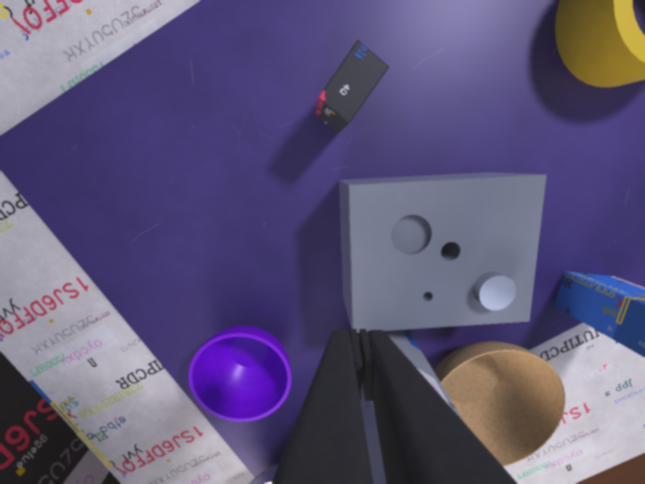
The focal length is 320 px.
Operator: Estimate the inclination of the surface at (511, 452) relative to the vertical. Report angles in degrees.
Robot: 9°
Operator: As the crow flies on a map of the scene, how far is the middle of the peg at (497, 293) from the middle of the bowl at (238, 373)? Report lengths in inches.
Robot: 7.9 inches
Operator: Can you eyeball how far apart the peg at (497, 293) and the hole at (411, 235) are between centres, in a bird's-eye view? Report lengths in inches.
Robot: 2.7 inches
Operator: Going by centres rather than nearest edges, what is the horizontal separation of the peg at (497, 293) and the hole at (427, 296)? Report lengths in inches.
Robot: 1.7 inches
